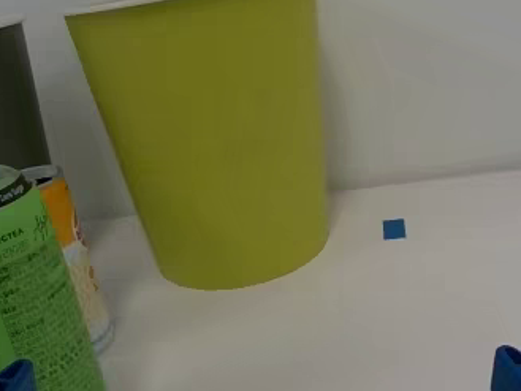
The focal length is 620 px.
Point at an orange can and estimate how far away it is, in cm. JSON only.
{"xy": [53, 184], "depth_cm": 40.5}
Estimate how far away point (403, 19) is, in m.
0.583
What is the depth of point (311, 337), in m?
0.421
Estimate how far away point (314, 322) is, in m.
0.436
